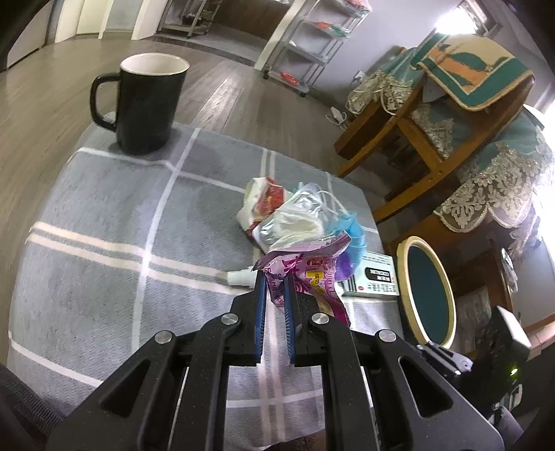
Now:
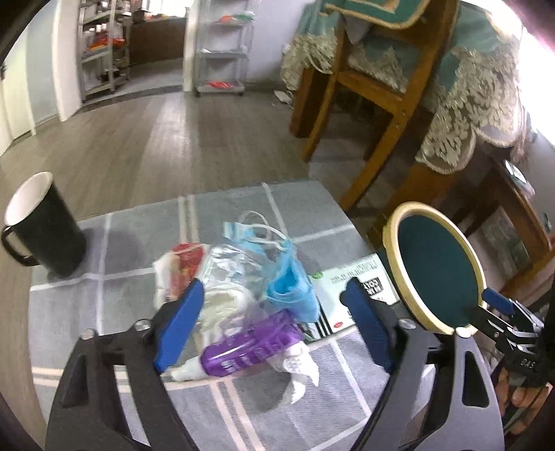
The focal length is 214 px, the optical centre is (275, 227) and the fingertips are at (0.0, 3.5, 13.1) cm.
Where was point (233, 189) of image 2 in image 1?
[304, 164]
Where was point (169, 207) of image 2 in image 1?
[255, 150]
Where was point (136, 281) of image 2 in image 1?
[213, 190]
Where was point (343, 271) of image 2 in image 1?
[370, 255]
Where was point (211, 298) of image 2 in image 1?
[297, 221]
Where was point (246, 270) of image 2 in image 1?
[319, 216]
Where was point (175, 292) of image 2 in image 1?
[259, 209]
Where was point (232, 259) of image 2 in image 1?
[313, 204]
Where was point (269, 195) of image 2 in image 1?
[328, 182]
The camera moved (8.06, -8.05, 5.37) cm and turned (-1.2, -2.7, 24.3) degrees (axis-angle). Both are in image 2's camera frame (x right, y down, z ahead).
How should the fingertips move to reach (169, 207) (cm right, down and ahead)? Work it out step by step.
In image 1: (255, 150)
Lens distortion: too large to triangulate
Depth ≈ 27.3 cm
Right of the camera ≈ -14.8 cm
Down from the camera ≈ -2.7 cm
Offset = (right, down, depth) − fingertips = (-14.8, -2.7, 27.3) − (0.0, 3.5, 13.1) = (-14.8, -6.2, 14.2) cm
If I closed now, would that point be between the fingertips? no
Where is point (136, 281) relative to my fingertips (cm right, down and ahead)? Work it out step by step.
In image 1: (213, 190)
Lens distortion: too large to triangulate
Depth ≈ 20.1 cm
Right of the camera ≈ -15.8 cm
Down from the camera ≈ 6.2 cm
Offset = (right, down, depth) − fingertips = (-15.8, 6.2, 20.1) − (0.0, 3.5, 13.1) = (-15.8, 2.7, 7.0) cm
If I closed now, would that point be between the fingertips? no
